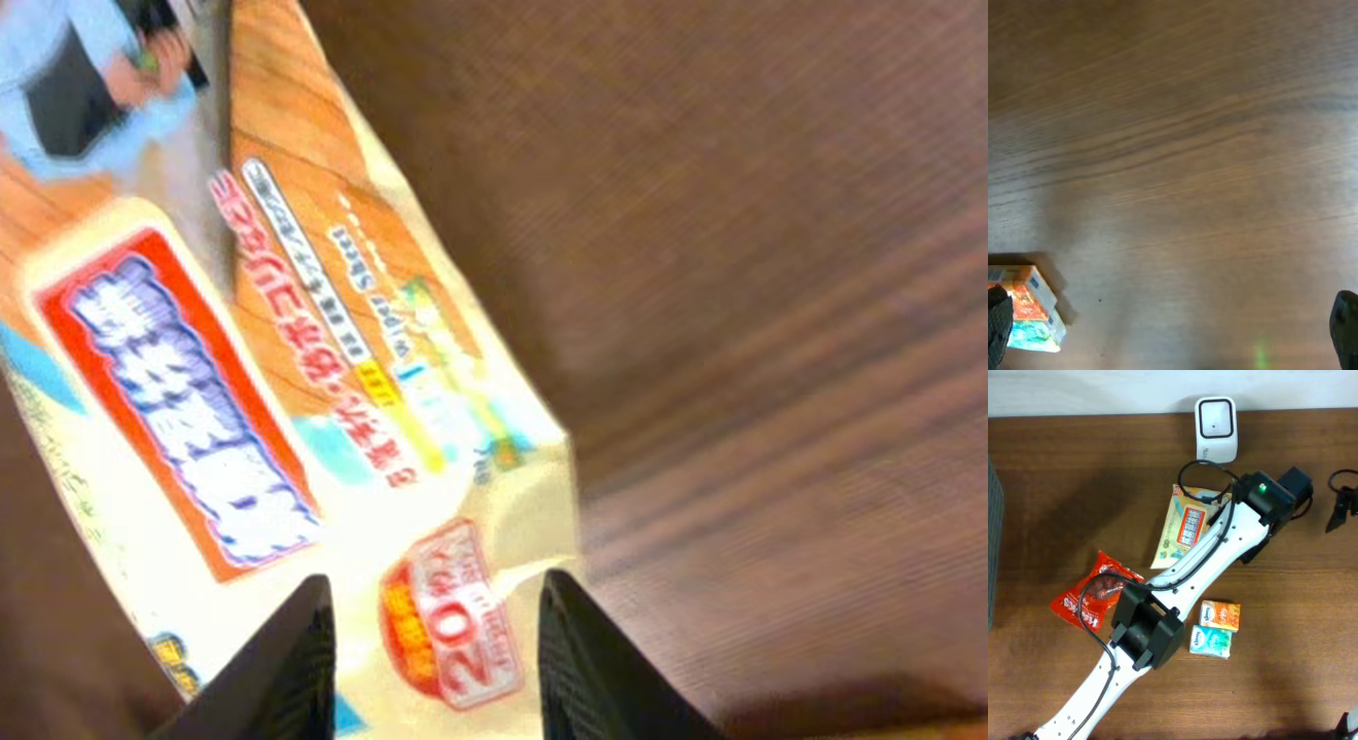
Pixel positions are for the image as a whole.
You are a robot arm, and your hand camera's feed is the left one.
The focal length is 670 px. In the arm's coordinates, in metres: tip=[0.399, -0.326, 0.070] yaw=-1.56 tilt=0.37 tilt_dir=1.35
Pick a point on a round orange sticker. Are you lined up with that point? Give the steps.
Round orange sticker: pixel (436, 640)
Spot straight below the gripper: (533, 436)
Error right in the picture ~ -0.016 m
Error up in the picture ~ -0.047 m
Picture right, in the arm's axes = (cos(yaw), sin(yaw)) = (cos(-1.56), sin(-1.56)) = (0.011, -1.000)
Picture up, in the arm's axes = (-sin(yaw), cos(yaw)) = (1.000, 0.011)
Move = error right * picture right + error up * picture up = -0.016 * (0.011, -1.000) + (-0.047) * (1.000, 0.011) = (-0.047, 0.015) m
New position = tip + move = (0.399, -0.326) + (-0.047, 0.015) = (0.352, -0.311) m
Distance to move = sqrt((-0.047)**2 + 0.015**2) = 0.049 m
Lined up (within 0.02 m)? 0.049 >= 0.02, so no
